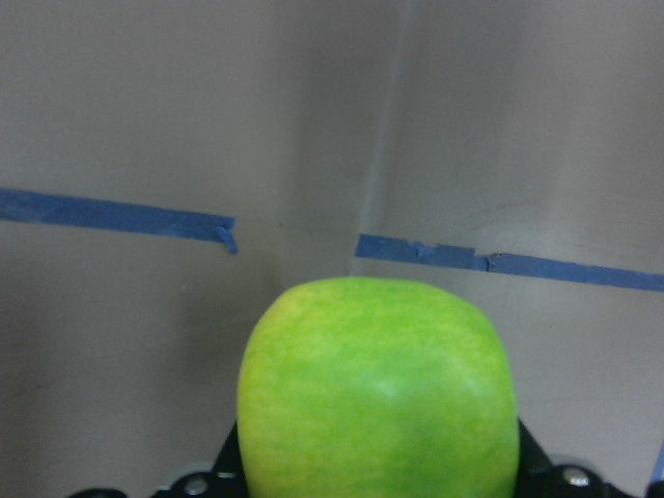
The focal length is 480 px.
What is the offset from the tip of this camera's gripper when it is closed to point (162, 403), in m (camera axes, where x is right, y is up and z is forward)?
(-0.078, -0.001, 0.024)

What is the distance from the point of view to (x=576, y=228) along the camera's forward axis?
23.8cm

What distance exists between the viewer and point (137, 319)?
174 millimetres

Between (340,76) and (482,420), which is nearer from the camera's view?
(482,420)

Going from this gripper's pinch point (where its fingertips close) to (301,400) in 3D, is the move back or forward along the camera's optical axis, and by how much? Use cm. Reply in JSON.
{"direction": "back", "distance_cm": 3.1}

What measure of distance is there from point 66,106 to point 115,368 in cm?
9.2

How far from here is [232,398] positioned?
19.4cm

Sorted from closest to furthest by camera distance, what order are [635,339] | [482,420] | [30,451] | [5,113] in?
[482,420] → [5,113] → [30,451] → [635,339]

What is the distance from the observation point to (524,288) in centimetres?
23.6

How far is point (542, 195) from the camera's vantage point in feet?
0.742

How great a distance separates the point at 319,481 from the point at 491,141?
0.155 metres

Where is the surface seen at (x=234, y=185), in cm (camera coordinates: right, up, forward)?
(-3.6, 2.4, 17.5)

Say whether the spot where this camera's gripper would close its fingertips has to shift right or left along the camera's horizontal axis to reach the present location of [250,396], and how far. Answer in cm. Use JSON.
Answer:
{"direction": "left", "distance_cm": 3.6}

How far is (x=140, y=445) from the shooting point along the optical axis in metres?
0.185

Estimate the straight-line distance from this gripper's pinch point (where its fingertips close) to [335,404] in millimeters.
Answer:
39

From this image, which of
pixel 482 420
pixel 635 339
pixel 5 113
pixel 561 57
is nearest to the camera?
pixel 482 420

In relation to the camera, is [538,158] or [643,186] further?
[643,186]

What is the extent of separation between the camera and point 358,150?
189 millimetres

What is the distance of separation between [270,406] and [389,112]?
12.0 cm

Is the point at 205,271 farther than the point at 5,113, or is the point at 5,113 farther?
the point at 205,271

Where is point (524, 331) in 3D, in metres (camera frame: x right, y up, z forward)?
(0.095, -0.041, 0.242)

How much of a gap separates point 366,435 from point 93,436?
0.112 metres

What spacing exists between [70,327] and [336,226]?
4.05 inches

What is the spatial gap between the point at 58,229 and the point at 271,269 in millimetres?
74

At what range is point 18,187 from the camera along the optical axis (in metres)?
0.152

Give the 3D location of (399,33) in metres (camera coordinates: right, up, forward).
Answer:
(0.025, 0.083, 0.185)

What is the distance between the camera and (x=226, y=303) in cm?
18.4
